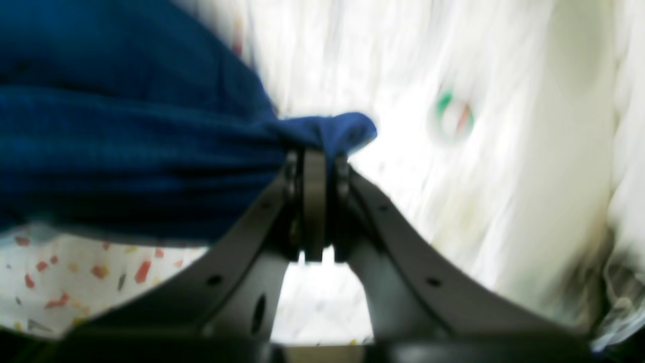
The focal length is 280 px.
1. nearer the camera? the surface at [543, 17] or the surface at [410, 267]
the surface at [410, 267]
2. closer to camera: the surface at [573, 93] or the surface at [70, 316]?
the surface at [70, 316]
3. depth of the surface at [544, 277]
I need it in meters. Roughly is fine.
approximately 0.38 m
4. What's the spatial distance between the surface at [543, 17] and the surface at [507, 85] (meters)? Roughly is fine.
approximately 0.10 m
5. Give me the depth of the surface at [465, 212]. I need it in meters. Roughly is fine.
approximately 0.33 m
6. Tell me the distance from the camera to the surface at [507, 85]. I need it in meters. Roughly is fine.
approximately 0.33 m
